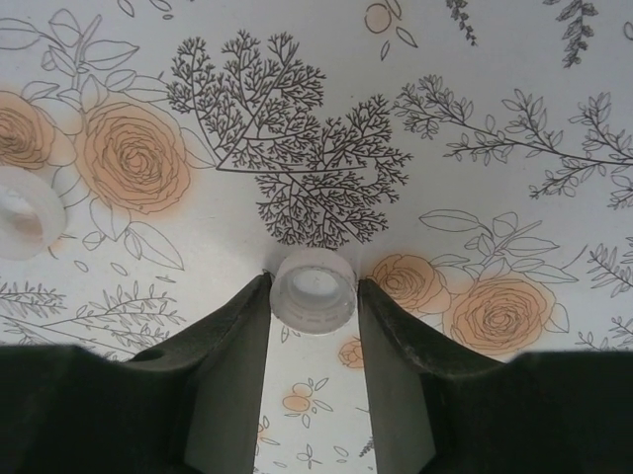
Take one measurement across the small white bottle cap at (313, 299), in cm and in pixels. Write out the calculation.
True size ≈ 3.1 cm
Opposite edges: (313, 249), (313, 333)
Size in the image = 333 − 249 = 84 px
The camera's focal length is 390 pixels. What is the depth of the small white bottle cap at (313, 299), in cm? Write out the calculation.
Distance = focal length × true size ÷ size in the image = 390 × 3.1 ÷ 84 = 14.4 cm
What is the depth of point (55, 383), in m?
0.033
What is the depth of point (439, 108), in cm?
11.7
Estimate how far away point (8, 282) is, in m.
0.162
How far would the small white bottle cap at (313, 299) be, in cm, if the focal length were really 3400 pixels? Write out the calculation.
Distance = focal length × true size ÷ size in the image = 3400 × 3.1 ÷ 84 = 125.5 cm
